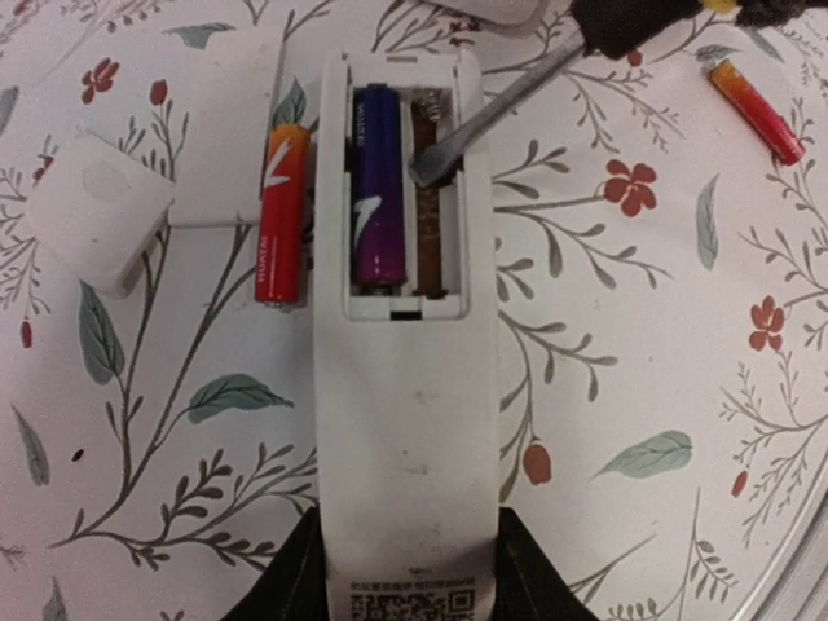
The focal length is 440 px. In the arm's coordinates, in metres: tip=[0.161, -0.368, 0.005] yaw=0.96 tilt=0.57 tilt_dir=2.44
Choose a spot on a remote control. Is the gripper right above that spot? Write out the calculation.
Remote control: at (408, 440)
Spot straight below the gripper: (412, 528)
Gap right in the picture ≈ -0.001 m
Gap up in the picture ≈ 0.025 m
Picture right, in the arm's axes = (cos(yaw), sin(yaw)) = (cos(0.96), sin(0.96)) = (0.574, 0.819)
Picture up, in the arm's axes = (-sin(yaw), cos(yaw)) = (-0.819, 0.574)
Move = gap right · picture right + gap up · picture up = -0.001 · (0.574, 0.819) + 0.025 · (-0.819, 0.574) = (-0.021, 0.014) m
Goal = tip + move = (0.161, -0.368) + (-0.021, 0.014) = (0.140, -0.354) m
Length of the move = √((-0.021)² + 0.014²) = 0.025 m
Lined up (within 0.02 m)? 0.025 ≥ 0.02, so no
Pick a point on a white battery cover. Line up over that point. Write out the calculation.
White battery cover: at (97, 214)
Spot straight below the gripper: (412, 528)
Gap right in the picture ≈ -0.084 m
Gap up in the picture ≈ 0.076 m
Picture right, in the arm's axes = (cos(yaw), sin(yaw)) = (cos(0.96), sin(0.96)) = (0.574, 0.819)
Picture up, in the arm's axes = (-sin(yaw), cos(yaw)) = (-0.819, 0.574)
Move = gap right · picture right + gap up · picture up = -0.084 · (0.574, 0.819) + 0.076 · (-0.819, 0.574) = (-0.110, -0.025) m
Goal = tip + move = (0.161, -0.368) + (-0.110, -0.025) = (0.051, -0.393) m
Length of the move = √((-0.110)² + (-0.025)²) = 0.113 m
Lined up before moving (within 0.02 m)? 0.113 ≥ 0.02, so no
